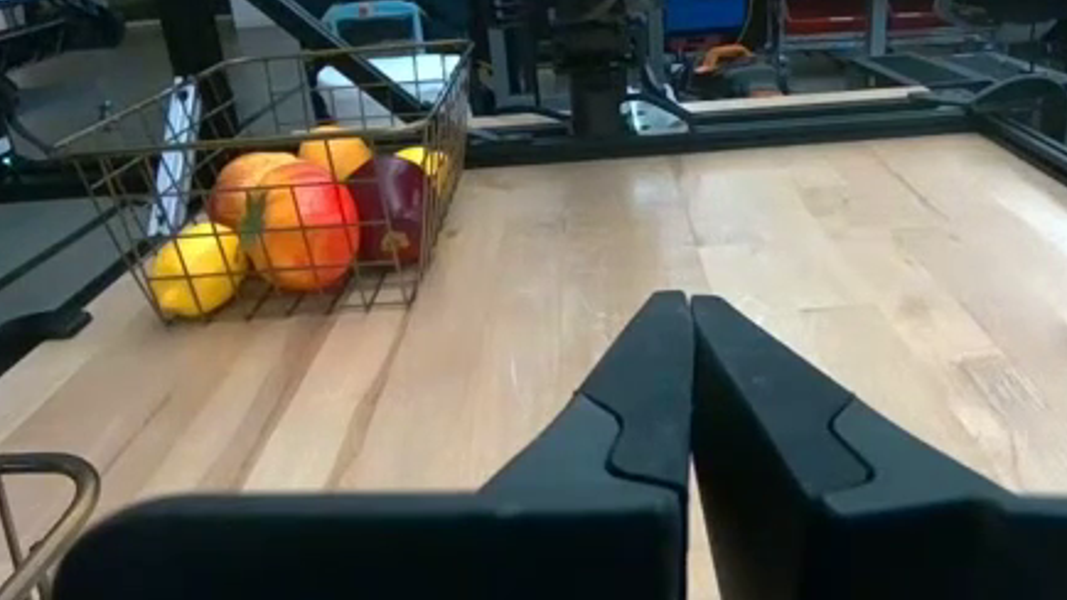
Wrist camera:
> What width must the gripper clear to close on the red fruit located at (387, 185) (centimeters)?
4
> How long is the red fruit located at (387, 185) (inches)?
3
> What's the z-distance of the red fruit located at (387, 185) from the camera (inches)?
21
